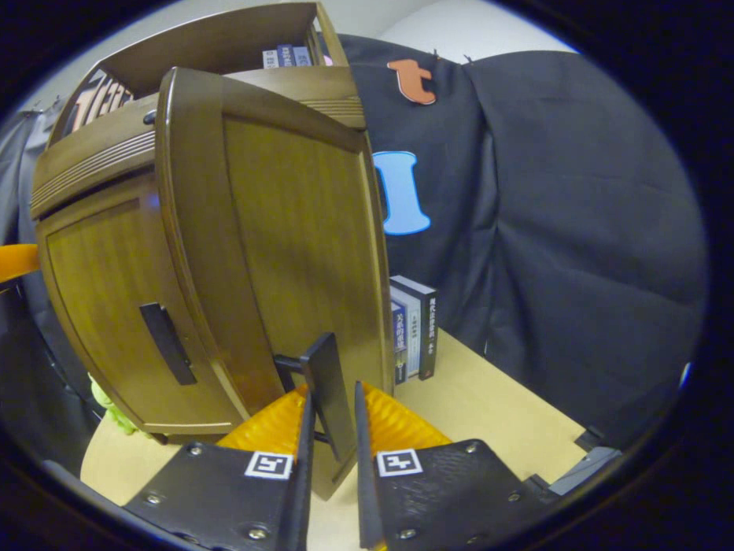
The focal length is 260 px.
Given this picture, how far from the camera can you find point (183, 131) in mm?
76

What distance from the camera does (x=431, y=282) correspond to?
831 mm

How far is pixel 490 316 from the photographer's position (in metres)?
0.911

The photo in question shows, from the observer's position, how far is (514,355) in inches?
31.92

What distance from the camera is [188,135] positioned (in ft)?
0.260

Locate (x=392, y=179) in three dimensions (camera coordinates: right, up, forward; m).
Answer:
(0.079, 0.313, 0.682)

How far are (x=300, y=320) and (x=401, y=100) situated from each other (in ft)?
3.127

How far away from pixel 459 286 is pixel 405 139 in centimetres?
60.0

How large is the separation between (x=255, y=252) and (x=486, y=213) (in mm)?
885

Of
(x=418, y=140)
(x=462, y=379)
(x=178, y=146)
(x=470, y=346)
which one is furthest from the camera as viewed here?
(x=470, y=346)

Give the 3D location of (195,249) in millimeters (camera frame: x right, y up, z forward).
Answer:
(-75, 13, 93)

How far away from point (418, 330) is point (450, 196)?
1.927 feet

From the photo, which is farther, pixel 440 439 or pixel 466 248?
pixel 466 248

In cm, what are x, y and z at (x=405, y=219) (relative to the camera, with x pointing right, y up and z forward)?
(11.6, 18.6, 72.3)

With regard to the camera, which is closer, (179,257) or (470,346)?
(179,257)

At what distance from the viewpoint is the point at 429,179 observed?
775mm

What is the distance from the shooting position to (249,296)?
0.401 feet

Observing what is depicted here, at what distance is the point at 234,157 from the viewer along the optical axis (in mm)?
113

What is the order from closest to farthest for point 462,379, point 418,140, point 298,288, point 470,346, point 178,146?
1. point 178,146
2. point 298,288
3. point 462,379
4. point 418,140
5. point 470,346

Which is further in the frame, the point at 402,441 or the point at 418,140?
the point at 418,140

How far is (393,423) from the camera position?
9.4 cm

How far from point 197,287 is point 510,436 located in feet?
1.479

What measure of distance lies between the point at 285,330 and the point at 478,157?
977mm
